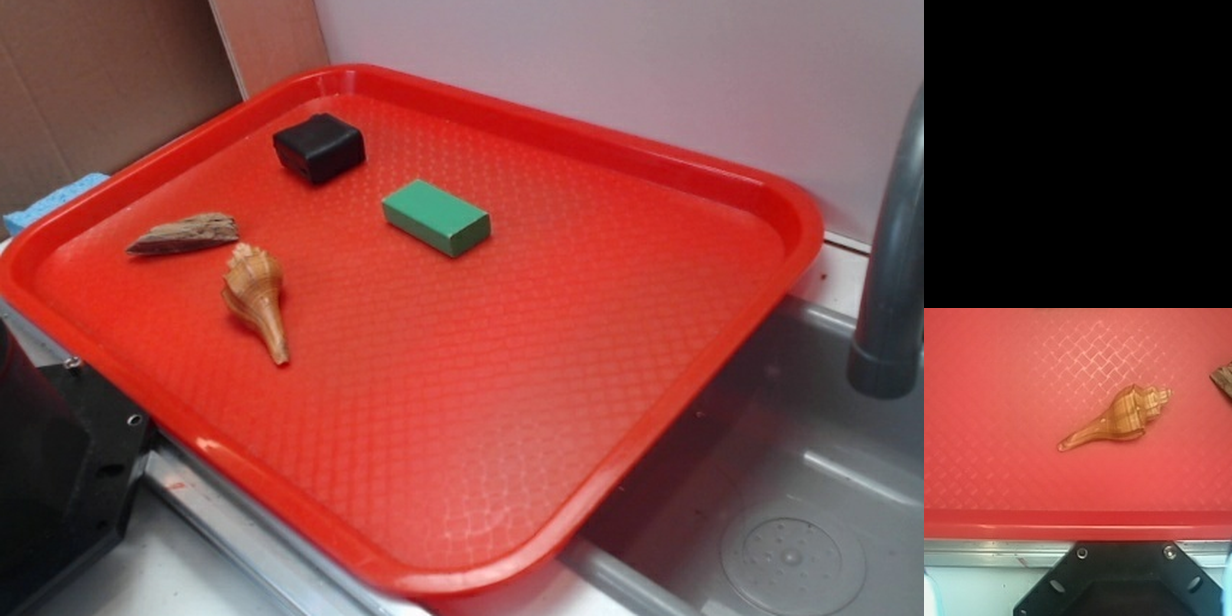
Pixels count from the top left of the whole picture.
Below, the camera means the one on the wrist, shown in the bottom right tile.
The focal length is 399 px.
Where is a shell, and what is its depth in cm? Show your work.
Location: (1118, 417)
Endpoints: (1106, 410), (1131, 439)
Size in the image = sqrt((1131 - 1106)**2 + (439 - 410)**2) = 38 px
Real size ~ 2.7 cm
Depth = focal length * real size / size in the image = 399 * 2.7 / 38 = 28.4 cm
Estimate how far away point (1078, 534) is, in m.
0.273
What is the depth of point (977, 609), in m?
0.281
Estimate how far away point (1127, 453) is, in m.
0.287
